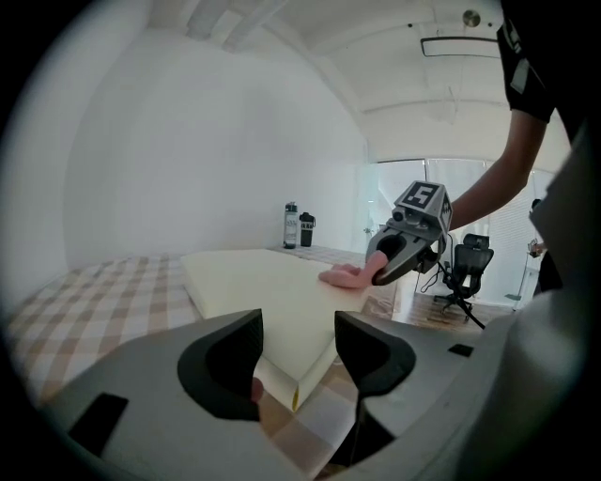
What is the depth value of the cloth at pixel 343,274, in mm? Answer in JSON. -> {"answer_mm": 185}
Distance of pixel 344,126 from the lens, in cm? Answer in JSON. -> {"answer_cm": 127.6}
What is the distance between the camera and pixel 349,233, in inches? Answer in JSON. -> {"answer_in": 63.4}
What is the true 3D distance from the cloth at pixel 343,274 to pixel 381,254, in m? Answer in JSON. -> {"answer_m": 0.062}
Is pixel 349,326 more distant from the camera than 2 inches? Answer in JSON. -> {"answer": true}
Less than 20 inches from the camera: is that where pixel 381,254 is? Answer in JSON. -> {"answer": true}
